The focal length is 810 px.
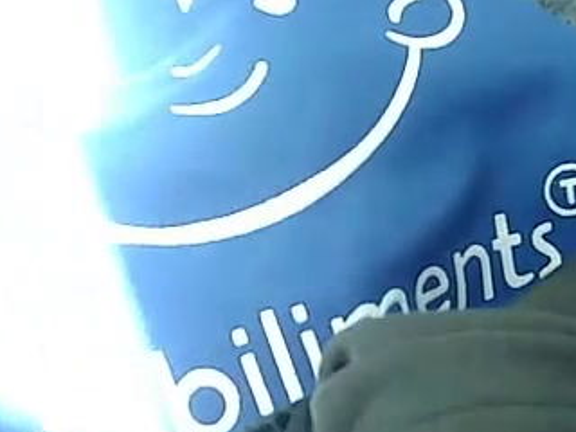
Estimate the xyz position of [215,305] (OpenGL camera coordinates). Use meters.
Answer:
(-0.014, -0.017, -0.157)

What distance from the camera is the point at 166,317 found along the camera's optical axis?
0.16 meters

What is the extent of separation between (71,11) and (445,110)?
0.286ft

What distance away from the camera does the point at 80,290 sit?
0.520 ft

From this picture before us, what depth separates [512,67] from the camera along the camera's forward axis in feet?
0.59

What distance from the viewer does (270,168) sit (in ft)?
0.54

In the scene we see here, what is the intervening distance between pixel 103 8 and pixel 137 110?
37 millimetres

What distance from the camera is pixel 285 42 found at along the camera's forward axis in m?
0.17

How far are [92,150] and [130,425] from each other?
54mm

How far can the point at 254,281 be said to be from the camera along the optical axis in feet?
0.52

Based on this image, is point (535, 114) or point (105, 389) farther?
point (535, 114)

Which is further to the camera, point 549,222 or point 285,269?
point 549,222

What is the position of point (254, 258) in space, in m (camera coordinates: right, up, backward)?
(-0.006, -0.008, -0.159)

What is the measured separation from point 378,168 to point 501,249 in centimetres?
3.7

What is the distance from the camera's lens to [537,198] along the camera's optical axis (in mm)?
183

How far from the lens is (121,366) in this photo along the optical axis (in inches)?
6.16

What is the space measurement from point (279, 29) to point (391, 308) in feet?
0.21

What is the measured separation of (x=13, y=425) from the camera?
0.521ft

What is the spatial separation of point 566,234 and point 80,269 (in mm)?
107

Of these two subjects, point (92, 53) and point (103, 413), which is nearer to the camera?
point (103, 413)

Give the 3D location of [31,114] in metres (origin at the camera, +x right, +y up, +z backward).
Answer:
(-0.051, 0.020, -0.173)
